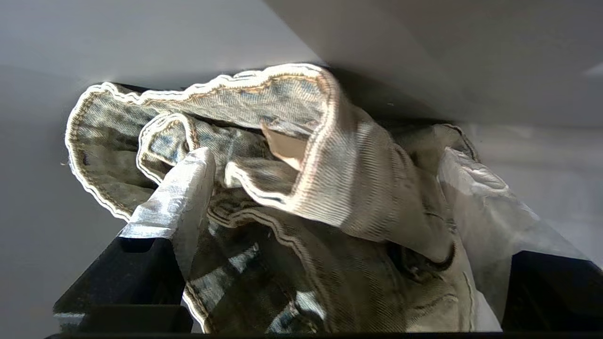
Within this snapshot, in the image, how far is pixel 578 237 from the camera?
206 mm

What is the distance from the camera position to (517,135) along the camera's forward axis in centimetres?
19.9

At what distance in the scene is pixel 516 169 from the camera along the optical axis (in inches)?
8.32

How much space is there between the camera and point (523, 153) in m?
0.207

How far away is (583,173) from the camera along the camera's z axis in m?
0.199
